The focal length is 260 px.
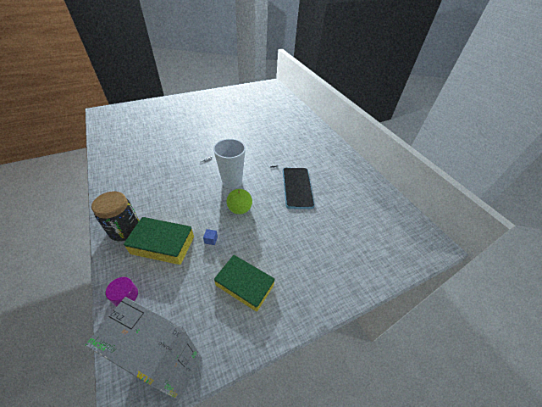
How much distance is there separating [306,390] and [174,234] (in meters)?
0.83

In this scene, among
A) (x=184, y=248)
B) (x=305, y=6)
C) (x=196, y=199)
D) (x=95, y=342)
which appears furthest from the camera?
(x=305, y=6)

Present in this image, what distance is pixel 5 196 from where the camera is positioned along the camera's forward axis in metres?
1.52

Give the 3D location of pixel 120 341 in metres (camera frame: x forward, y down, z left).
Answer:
(0.299, 0.156, 0.171)

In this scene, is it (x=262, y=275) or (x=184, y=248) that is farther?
(x=184, y=248)

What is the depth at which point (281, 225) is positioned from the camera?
2.048ft

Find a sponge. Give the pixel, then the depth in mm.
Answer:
[160, 240], 537 mm

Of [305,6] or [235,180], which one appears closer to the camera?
[235,180]

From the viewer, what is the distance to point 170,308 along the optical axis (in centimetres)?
48.6

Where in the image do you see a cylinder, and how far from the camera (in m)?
(121, 290), 0.470 m

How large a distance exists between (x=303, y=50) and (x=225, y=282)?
1660mm

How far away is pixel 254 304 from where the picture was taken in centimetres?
47.0

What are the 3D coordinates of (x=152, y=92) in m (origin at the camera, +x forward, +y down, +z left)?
(1.916, -0.803, 0.864)

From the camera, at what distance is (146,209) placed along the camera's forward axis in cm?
63.6

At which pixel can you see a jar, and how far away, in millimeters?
(115,214), 516 millimeters

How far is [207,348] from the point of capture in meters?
0.44

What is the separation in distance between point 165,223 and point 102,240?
14.7 cm

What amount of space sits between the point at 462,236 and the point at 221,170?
580 millimetres

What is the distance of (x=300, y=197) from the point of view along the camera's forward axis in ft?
2.23

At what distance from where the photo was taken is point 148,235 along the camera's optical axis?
21.41 inches
